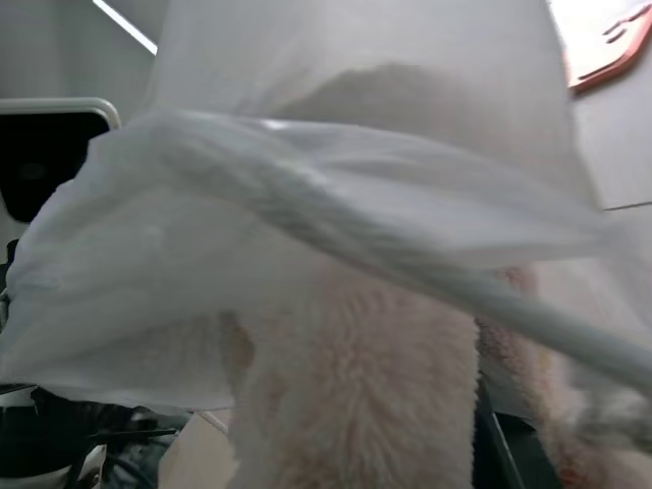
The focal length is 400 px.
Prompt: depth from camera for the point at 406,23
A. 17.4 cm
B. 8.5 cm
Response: B.

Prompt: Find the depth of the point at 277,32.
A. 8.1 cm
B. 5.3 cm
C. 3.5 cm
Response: A.

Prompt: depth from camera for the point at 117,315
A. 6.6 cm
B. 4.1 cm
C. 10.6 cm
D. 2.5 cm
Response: A.

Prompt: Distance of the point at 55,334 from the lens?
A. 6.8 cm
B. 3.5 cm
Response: A.

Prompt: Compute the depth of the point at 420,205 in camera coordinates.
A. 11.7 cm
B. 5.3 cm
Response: B.

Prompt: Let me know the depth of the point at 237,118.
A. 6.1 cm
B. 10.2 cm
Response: A.

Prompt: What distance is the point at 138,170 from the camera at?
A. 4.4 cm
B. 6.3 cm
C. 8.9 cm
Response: B.

